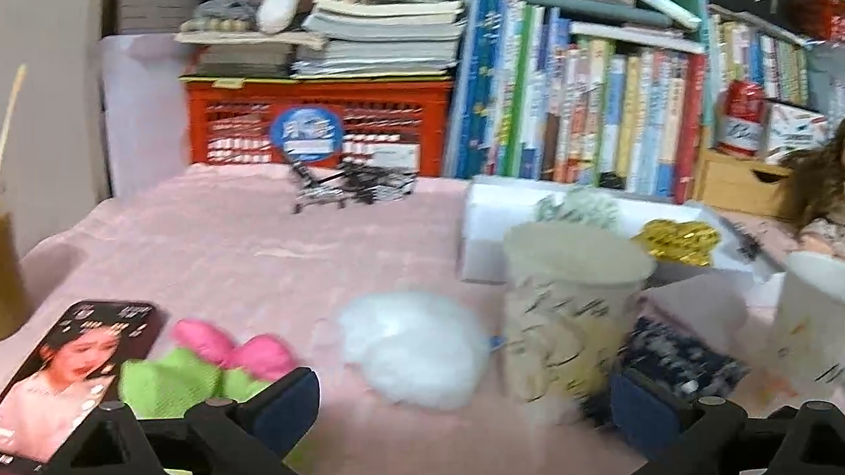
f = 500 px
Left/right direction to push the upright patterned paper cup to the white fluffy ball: left.
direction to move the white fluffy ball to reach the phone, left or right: left
